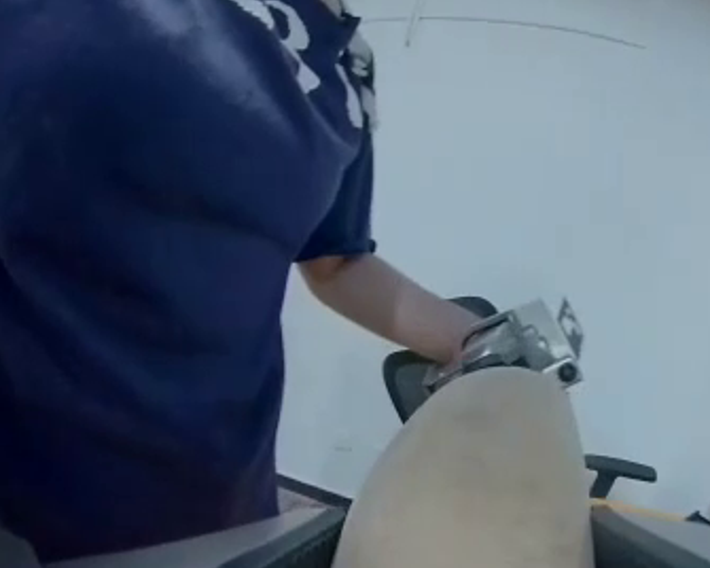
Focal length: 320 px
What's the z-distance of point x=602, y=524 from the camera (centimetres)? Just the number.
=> 5
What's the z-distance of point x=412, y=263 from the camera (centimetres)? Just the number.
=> 118
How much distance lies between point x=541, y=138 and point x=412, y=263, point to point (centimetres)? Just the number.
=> 62
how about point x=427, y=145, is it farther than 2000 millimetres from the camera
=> nope
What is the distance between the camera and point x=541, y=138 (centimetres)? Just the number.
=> 94
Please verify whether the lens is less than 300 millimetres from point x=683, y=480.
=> nope
